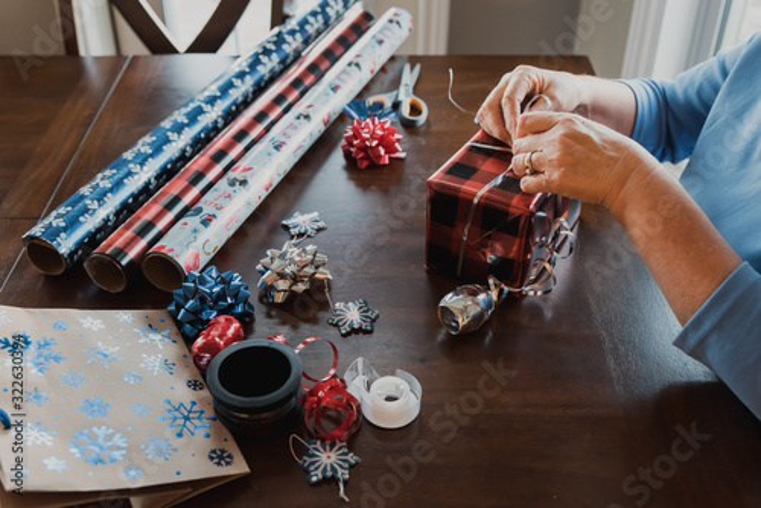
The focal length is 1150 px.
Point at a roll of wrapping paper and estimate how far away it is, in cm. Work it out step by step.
Location: (216, 160)
Edge pixels: (95, 282), (369, 14)
Apparent span = sqrt((369 - 95)^2 + (282 - 14)^2) = 383 px
Actual span: about 52.9 cm
Distance from the camera = focal length * actual span / apparent span = 1150 * 52.9 / 383 = 158.8 cm
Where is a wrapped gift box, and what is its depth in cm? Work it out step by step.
Location: (492, 219)
Edge pixels: (431, 177), (553, 260)
Apparent span = sqrt((553 - 431)^2 + (260 - 177)^2) = 148 px
Actual span: about 18.4 cm
Distance from the camera = focal length * actual span / apparent span = 1150 * 18.4 / 148 = 143.0 cm
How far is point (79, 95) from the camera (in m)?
1.877
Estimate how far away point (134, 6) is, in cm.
212.4
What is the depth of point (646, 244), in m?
1.374
